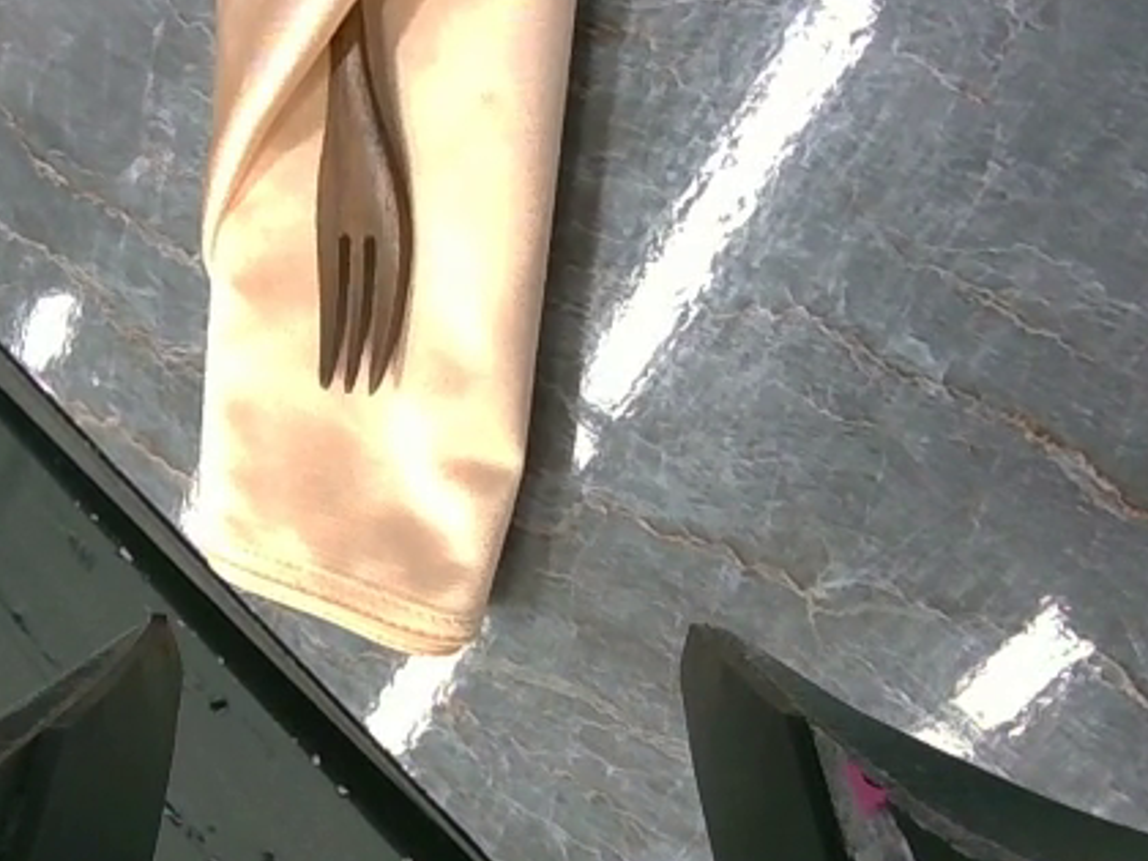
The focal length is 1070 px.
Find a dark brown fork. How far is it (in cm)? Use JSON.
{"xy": [353, 230], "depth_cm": 23.6}
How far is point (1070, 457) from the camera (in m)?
0.18
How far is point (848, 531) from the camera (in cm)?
20.4
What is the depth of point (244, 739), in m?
0.32
